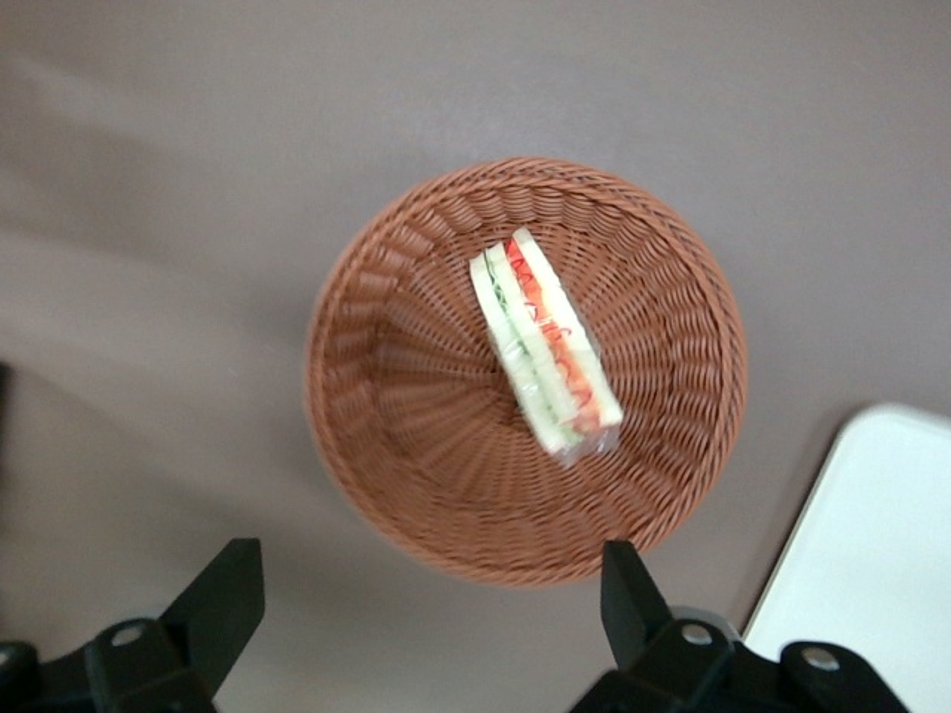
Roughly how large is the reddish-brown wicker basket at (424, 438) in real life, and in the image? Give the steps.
Real span ≈ 28.9 cm
Opposite edges: (374, 523), (678, 219)
Apparent span = √((678 − 374)² + (523 − 219)²) = 430 px
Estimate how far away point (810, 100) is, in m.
0.39
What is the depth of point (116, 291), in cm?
43.4
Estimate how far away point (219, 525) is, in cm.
47.3
